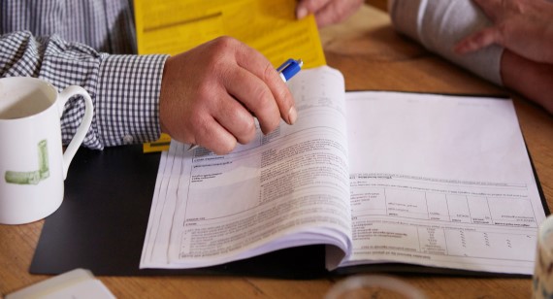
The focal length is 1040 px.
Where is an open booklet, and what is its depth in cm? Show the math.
Position in the image: (358, 185)
Edges: (154, 200), (533, 174)
Span in pixels = √((533 − 154)² + (200 − 174)²) = 380 px
True span ≈ 36.1 cm
Depth = focal length × true span / span in pixels = 1040 × 36.1 / 380 = 98.8 cm
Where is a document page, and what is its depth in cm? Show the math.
Position in the image: (257, 187)
Edges: (141, 261), (344, 135)
Span in pixels = √((344 − 141)² + (261 − 135)²) = 239 px
True span ≈ 22.3 cm
Depth = focal length × true span / span in pixels = 1040 × 22.3 / 239 = 97.0 cm
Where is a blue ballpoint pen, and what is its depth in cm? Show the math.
Position in the image: (284, 75)
Edges: (188, 150), (301, 59)
Span in pixels = √((301 − 188)² + (150 − 59)²) = 145 px
True span ≈ 15.1 cm
Depth = focal length × true span / span in pixels = 1040 × 15.1 / 145 = 108.3 cm
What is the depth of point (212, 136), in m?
1.026
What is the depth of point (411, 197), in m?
0.991
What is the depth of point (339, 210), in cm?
91.6
